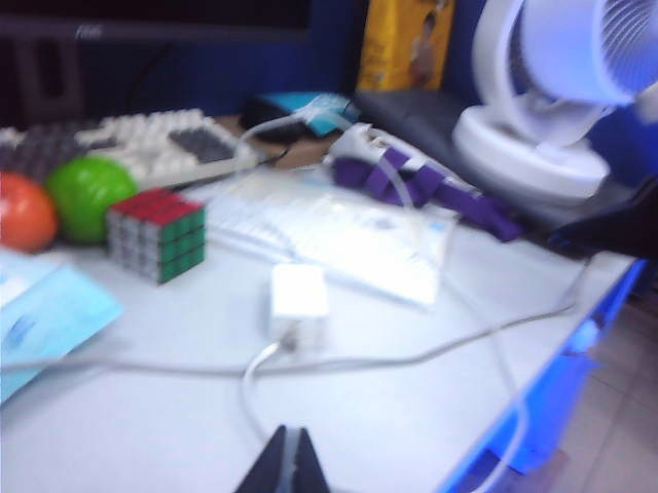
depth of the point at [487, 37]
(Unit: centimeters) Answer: Approx. 56.6 cm.
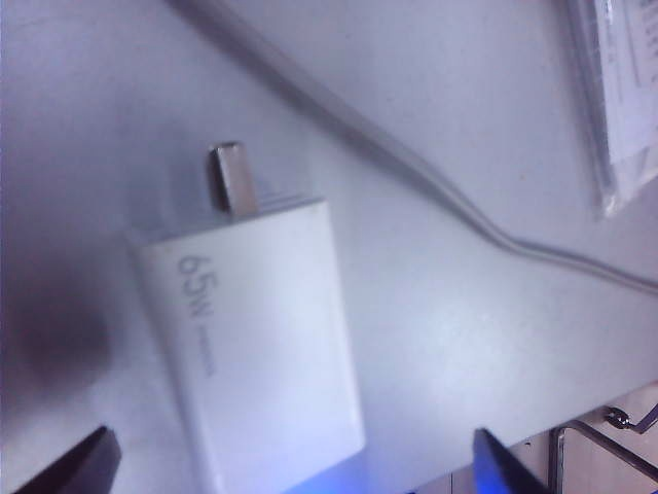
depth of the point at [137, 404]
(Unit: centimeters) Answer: Approx. 13.0 cm.
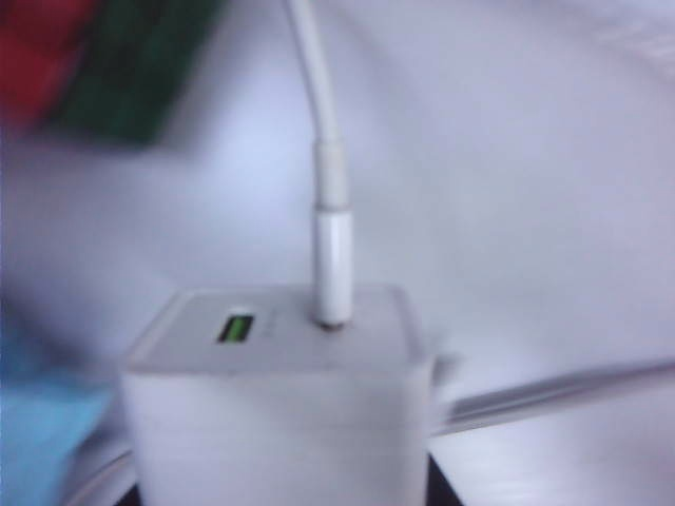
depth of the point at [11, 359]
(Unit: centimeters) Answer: Approx. 14.5 cm.
